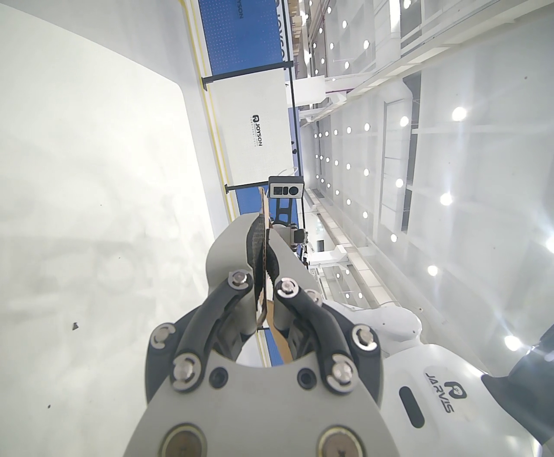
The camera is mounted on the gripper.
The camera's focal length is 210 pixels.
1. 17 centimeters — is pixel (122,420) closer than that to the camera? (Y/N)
N
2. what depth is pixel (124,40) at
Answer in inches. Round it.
47 inches
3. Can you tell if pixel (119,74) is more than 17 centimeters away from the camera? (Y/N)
Y
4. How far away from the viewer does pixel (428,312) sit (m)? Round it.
4.37 meters
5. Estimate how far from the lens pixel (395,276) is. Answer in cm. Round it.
527 centimeters
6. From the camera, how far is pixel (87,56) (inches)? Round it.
10 inches
